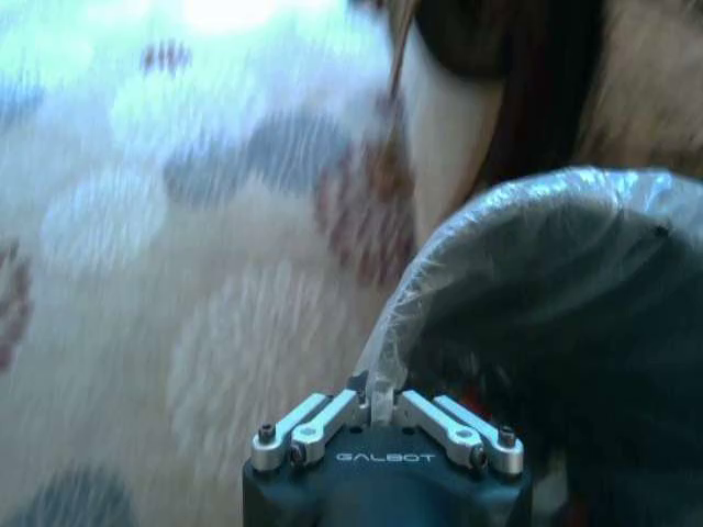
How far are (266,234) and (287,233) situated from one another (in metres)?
0.048

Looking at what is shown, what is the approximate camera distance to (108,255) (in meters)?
0.770

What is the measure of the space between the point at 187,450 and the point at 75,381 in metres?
0.255

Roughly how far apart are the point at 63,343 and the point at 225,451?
1.252ft

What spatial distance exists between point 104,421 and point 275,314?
1.165 ft

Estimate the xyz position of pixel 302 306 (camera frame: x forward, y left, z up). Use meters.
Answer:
(0.763, 0.119, -0.067)

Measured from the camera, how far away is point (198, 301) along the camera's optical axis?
0.775 metres

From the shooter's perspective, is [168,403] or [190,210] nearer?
[168,403]

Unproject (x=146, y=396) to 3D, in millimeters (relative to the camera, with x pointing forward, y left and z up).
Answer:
(701, 423, -198)

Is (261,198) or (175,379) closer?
(175,379)

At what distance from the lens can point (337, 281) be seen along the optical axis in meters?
0.765

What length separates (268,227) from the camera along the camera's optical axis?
80.5 cm

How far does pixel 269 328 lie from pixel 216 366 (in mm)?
123

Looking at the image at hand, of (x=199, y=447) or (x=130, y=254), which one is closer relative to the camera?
(x=199, y=447)

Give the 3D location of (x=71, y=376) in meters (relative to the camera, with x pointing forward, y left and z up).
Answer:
(0.700, 0.574, -0.167)

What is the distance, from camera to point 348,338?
77.8 centimetres

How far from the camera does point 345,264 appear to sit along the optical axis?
76.0cm

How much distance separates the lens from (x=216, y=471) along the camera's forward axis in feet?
2.143

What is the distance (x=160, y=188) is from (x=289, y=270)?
344 mm

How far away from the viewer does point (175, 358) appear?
2.411ft

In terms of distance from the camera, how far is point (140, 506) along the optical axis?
62.6 centimetres
